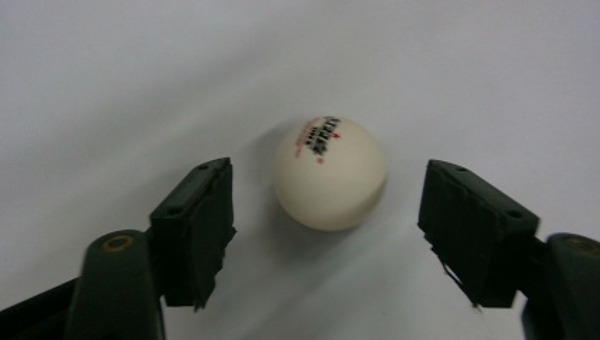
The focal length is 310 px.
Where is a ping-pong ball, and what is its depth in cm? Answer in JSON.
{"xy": [330, 156], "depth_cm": 9.2}
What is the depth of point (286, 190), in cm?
9.9
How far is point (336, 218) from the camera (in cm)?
9.6
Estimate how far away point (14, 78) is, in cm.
12.5
